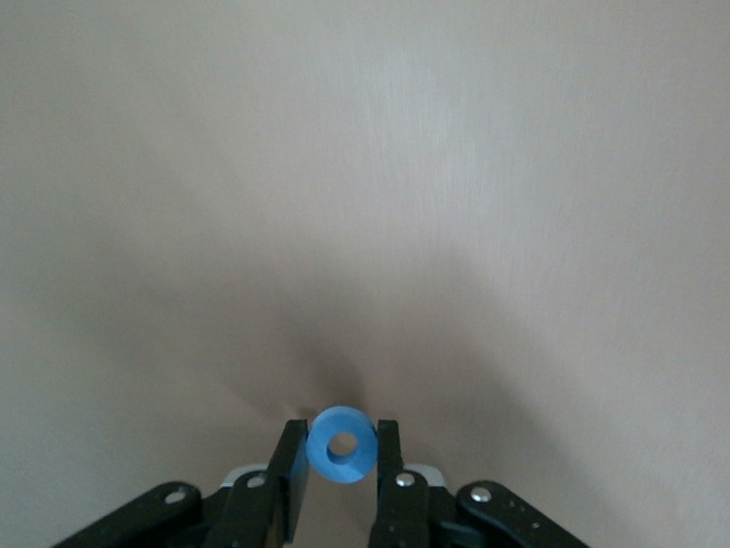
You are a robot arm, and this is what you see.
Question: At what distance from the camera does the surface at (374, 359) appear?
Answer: Roughly 0.17 m.

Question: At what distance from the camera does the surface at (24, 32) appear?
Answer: Roughly 0.18 m.

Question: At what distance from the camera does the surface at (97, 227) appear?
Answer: Roughly 0.18 m.

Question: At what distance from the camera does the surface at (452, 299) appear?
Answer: Roughly 0.17 m.

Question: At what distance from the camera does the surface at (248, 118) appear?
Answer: Roughly 0.17 m.

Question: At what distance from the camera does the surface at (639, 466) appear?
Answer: Roughly 0.16 m.

